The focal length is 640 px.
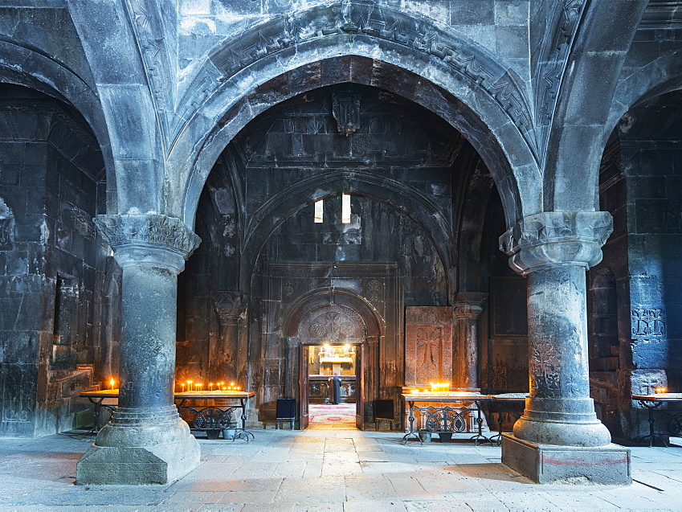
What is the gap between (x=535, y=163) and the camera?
6.46 m

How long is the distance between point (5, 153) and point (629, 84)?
8.30 m

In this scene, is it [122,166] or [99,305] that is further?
[99,305]

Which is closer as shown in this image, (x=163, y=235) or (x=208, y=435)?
(x=163, y=235)

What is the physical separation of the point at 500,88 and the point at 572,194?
131 centimetres

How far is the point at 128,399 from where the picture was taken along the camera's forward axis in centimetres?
596

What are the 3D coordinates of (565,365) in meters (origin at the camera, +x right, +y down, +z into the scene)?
(2.15, 1.05, 6.12)

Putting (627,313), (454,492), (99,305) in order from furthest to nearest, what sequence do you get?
(99,305)
(627,313)
(454,492)

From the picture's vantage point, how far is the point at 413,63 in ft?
21.8

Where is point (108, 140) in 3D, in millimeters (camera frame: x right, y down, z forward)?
(-2279, -1131, 6223)

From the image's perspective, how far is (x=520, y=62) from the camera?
257 inches

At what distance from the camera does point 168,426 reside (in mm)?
6055

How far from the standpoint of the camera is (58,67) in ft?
20.7

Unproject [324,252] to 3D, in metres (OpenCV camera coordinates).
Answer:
(-0.32, -0.06, 12.04)

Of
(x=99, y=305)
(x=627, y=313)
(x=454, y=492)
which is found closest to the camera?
(x=454, y=492)

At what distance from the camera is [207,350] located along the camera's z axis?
11616 mm

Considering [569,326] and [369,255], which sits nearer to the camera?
[569,326]

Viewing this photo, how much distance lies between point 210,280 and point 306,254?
6.29ft

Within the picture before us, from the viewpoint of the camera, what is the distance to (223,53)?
21.2 feet

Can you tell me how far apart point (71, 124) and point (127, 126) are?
3664mm

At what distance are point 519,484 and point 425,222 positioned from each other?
6.31m

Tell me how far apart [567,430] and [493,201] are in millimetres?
6025

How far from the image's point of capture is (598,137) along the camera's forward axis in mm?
6213
